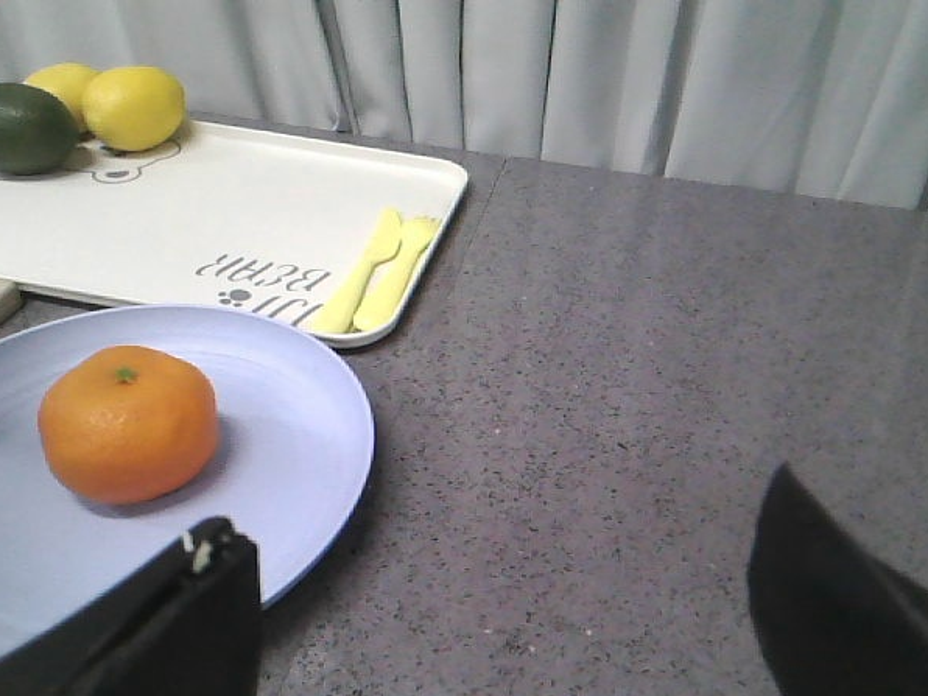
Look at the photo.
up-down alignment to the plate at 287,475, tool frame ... 0.114 meters down
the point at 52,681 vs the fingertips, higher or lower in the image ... lower
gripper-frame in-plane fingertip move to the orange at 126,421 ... 0.153 meters left; 0.068 meters down
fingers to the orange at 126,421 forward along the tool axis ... 0.193 meters
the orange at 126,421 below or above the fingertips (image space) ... above
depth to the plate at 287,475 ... 0.373 meters
